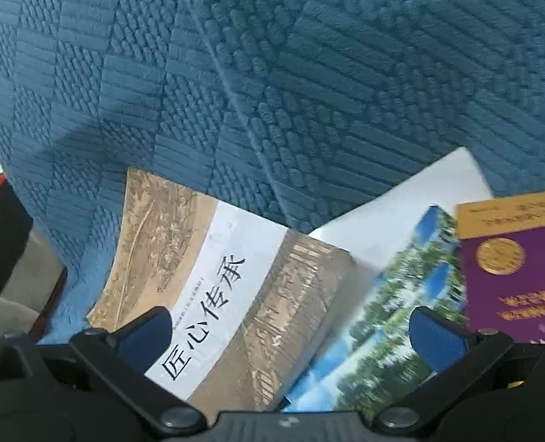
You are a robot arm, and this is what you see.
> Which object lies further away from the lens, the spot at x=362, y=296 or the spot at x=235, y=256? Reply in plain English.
As for the spot at x=362, y=296 and the spot at x=235, y=256, the farther away is the spot at x=235, y=256.
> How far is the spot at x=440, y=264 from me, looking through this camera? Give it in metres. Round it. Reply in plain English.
The spot at x=440, y=264 is at a depth of 0.22 metres.
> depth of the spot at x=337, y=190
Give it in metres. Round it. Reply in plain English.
The image puts the spot at x=337, y=190 at a depth of 0.26 metres.
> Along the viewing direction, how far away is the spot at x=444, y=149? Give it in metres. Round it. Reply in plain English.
The distance between the lens and the spot at x=444, y=149 is 0.23 metres.
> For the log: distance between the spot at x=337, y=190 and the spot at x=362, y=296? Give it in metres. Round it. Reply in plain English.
Measured in 3D, the distance from the spot at x=337, y=190 to the spot at x=362, y=296 is 0.08 metres.
